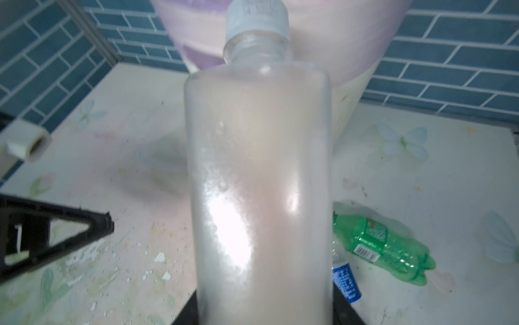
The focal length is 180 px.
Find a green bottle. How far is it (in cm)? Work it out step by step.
Location: (395, 253)
Endpoints: (373, 263), (390, 229)
Size in pixels = √((390 − 373)² + (263 − 229)²) = 38 px
Real size ≈ 5.6 cm
Distance = focal length × real size / size in pixels = 180 × 5.6 / 38 = 26.5 cm
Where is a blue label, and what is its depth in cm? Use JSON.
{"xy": [343, 276], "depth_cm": 25.7}
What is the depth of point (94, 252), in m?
0.363
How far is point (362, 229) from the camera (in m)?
0.286
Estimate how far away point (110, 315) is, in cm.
31.4
